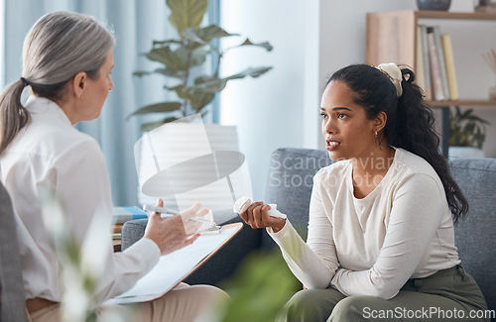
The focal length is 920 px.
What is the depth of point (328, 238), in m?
2.08
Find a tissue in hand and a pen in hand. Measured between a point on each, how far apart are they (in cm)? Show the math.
Tissue in hand: pixel (244, 201), depth ≈ 191.6 cm
Pen in hand: pixel (171, 213), depth ≈ 173.7 cm
Offset in the image plane ≈ 13.9 cm
Depth offset = 191.6 − 173.7 = 17.9 cm
Total distance = √(offset in the image plane² + depth offset²) = √(13.9² + 17.9²) = 22.7 cm
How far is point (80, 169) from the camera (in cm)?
153.1
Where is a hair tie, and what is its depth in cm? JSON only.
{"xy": [393, 75], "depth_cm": 204.2}
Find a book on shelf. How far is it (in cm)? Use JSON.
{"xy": [434, 67], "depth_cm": 304.3}
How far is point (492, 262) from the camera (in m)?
2.04
